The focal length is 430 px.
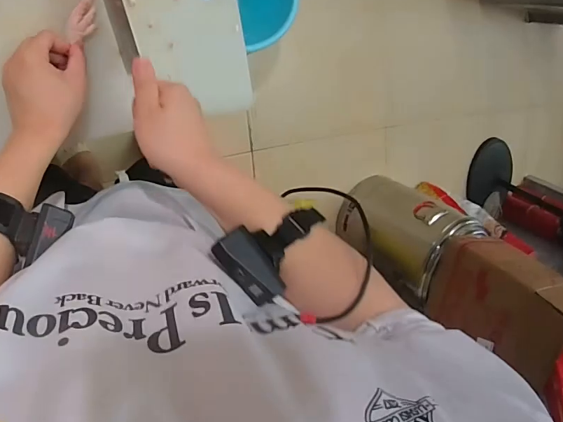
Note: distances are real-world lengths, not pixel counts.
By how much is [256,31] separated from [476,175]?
171.3cm

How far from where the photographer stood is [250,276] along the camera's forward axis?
0.37 m

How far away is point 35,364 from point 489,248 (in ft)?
4.21

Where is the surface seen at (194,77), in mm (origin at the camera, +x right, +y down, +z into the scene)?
(-102, -167, 513)

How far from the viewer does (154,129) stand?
1.283 feet

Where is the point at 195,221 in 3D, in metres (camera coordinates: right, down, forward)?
(-0.101, 0.013, 0.497)

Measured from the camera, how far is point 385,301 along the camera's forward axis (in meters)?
0.40

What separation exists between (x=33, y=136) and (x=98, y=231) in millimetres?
119

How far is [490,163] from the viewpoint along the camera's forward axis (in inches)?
91.99

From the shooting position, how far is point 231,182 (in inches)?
15.88

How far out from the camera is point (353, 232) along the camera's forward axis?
1810mm

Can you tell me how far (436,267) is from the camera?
1.34 meters

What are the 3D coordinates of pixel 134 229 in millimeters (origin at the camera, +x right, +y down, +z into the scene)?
(-131, 17, 368)

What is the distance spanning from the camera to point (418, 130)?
190.6cm

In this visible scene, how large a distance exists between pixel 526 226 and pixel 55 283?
8.114 ft

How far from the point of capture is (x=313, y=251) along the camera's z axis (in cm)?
39.6
